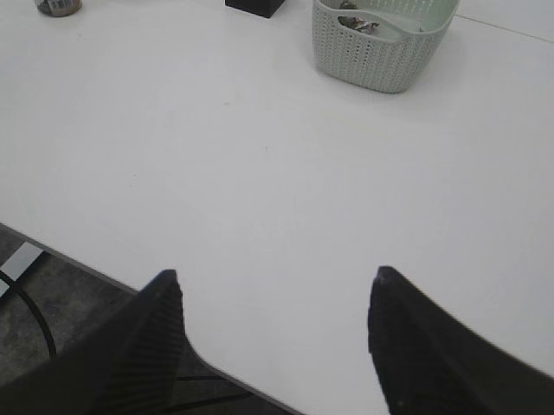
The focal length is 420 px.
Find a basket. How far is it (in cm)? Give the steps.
Position in the image: (383, 60)
Endpoints: (313, 46), (436, 46)
Size in pixels = 436 - 313 = 123 px
Actual size ≈ 13.8 cm
Depth = focal length · actual size / size in pixels = 420 · 13.8 / 123 = 47.1 cm
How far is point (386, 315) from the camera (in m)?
0.10
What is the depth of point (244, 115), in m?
0.48
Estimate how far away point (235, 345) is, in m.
0.33
